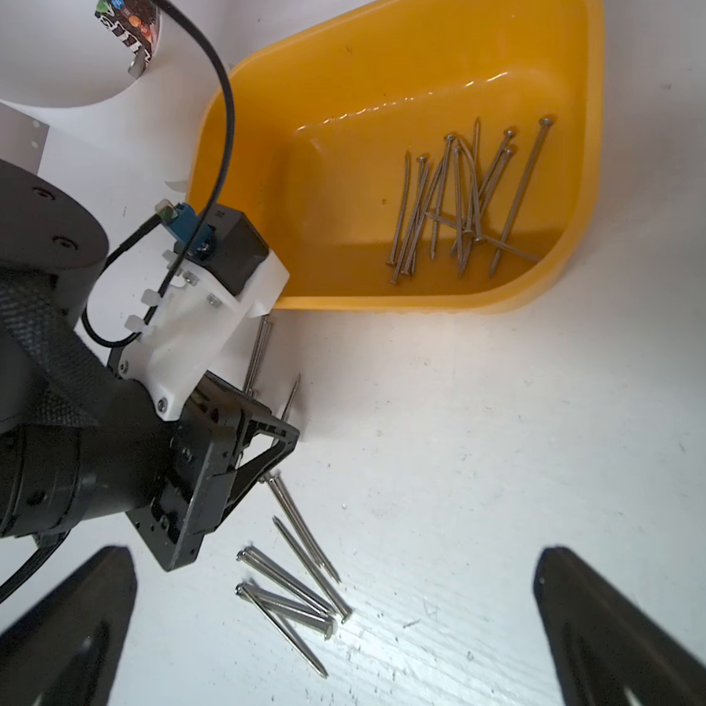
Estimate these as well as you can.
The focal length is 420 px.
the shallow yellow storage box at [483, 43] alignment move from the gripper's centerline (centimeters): right 8.5, up 11.7
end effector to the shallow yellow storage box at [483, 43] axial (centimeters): 22.5
